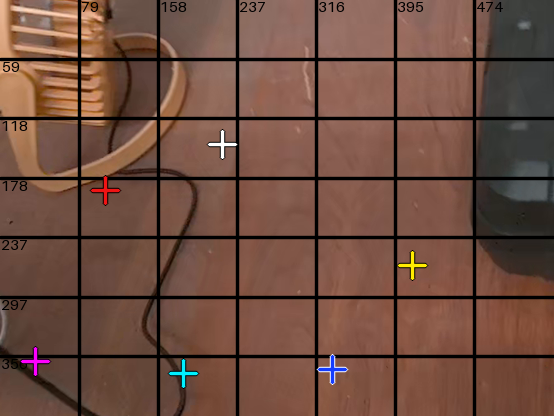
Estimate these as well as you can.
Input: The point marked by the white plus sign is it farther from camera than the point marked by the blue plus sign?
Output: yes
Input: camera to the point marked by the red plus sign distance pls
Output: 42.2 centimetres
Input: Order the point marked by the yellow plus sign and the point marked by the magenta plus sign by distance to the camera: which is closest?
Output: the point marked by the yellow plus sign
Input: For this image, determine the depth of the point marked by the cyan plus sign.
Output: 31.1 centimetres
